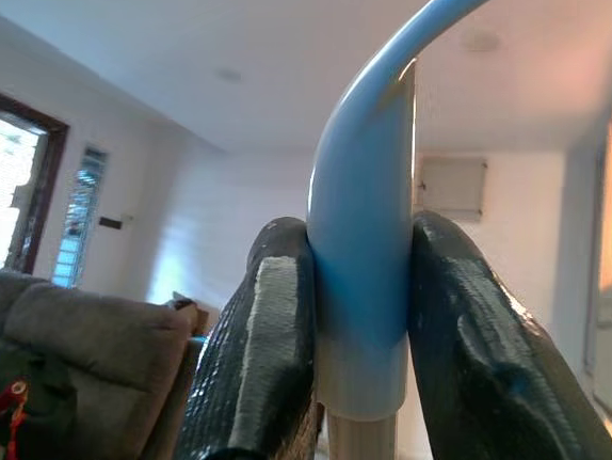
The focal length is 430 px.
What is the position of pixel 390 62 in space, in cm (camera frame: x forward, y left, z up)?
(7.0, -1.4, 2.7)

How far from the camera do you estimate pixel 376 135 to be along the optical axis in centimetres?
7.4

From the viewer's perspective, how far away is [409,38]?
69mm

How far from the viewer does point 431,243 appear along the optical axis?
0.074 m

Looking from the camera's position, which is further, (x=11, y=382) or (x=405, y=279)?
(x=11, y=382)

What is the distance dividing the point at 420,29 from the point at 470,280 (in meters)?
0.040

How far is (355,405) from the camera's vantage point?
9.6cm

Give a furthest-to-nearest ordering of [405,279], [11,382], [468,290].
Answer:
[11,382] → [405,279] → [468,290]

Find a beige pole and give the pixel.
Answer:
[360,451]

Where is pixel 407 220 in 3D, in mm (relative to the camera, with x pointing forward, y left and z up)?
(81, -19, 2)

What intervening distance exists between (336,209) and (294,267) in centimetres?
1.5

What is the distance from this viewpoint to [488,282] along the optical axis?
0.066 meters

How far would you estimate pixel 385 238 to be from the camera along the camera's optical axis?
0.080 m

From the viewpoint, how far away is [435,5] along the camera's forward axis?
2.63 inches

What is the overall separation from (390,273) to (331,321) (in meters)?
0.016

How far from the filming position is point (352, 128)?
75mm

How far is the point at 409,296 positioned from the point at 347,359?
0.065 feet

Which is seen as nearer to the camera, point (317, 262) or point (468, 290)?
point (468, 290)
